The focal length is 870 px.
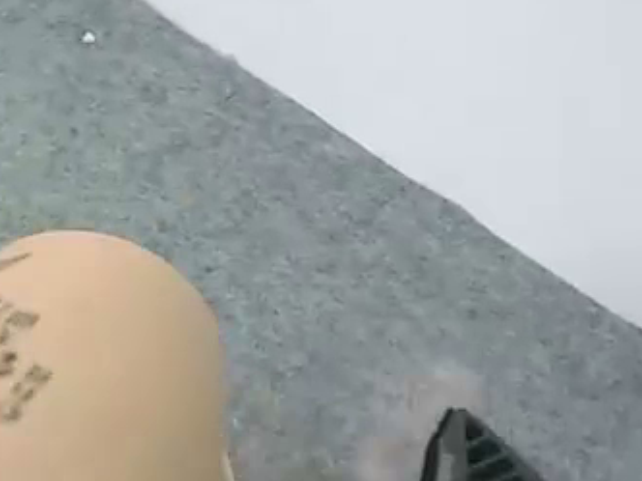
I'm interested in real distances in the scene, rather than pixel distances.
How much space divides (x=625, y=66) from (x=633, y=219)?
0.070 metres

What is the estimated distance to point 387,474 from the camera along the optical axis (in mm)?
361

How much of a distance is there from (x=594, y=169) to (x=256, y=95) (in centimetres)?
17.8

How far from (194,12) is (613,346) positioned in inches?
11.04

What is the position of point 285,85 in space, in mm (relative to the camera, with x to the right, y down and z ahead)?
(-20, -84, 475)

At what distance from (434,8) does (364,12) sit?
38 mm

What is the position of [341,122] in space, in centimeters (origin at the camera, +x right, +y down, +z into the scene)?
(1.1, -6.2, 46.4)

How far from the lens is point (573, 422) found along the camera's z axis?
0.385 metres

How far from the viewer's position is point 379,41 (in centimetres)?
41.8

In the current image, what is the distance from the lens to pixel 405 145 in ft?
1.461

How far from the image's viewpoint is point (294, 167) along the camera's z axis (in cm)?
44.5

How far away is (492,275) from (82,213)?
0.646 ft

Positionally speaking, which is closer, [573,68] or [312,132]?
[573,68]

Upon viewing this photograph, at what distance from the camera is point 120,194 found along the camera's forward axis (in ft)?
1.371

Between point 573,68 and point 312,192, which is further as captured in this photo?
point 312,192

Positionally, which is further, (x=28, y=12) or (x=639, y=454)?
(x=28, y=12)

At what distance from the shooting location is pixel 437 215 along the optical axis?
44.0 centimetres

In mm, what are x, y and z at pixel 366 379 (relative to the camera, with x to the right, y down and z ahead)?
(20, 61, 384)

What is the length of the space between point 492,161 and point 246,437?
17.2 cm

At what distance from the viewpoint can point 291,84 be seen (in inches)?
18.60

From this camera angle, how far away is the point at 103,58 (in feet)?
1.533
